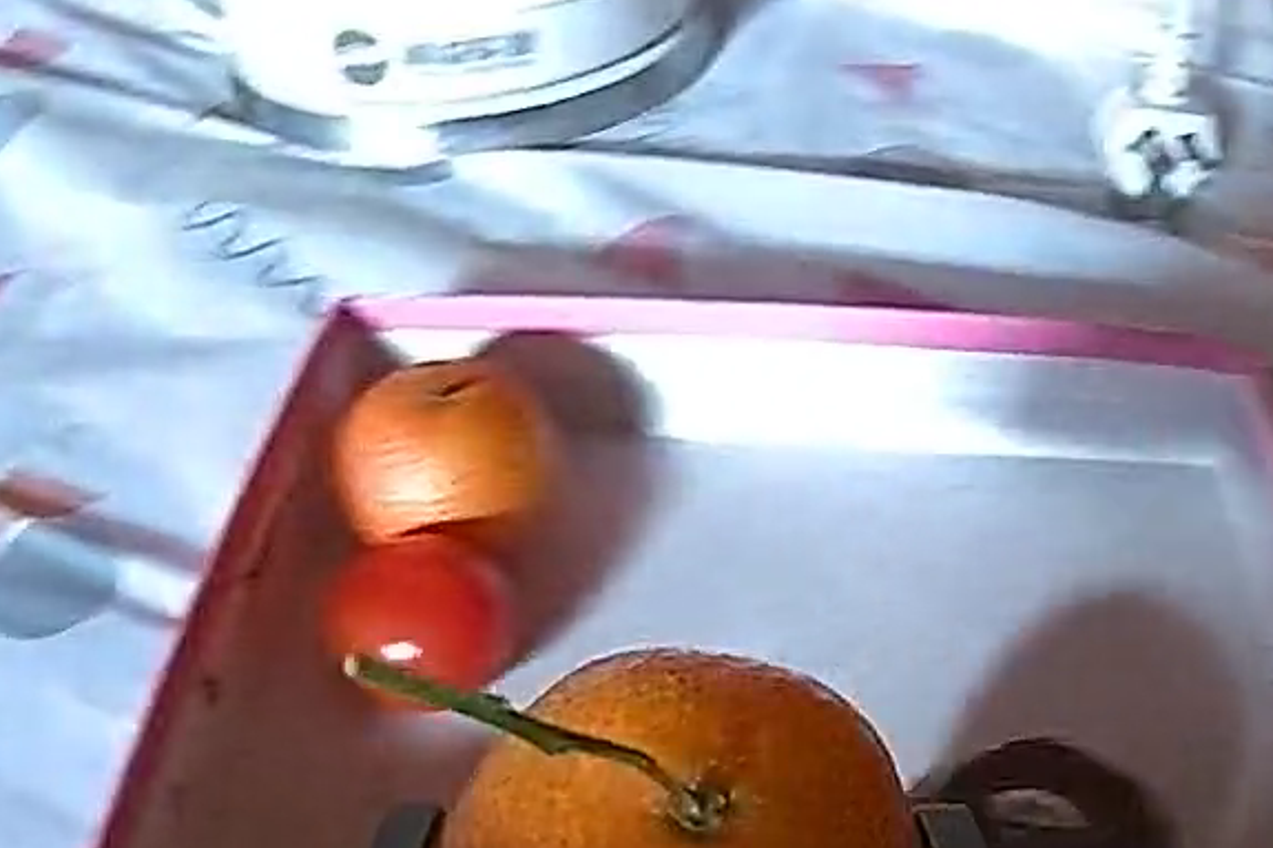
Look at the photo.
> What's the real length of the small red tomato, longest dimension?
About 31 millimetres
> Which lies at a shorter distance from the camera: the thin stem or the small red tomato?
The thin stem
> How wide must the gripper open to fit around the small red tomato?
About 22 millimetres
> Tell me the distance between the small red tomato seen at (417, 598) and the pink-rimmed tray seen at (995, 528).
About 112 millimetres
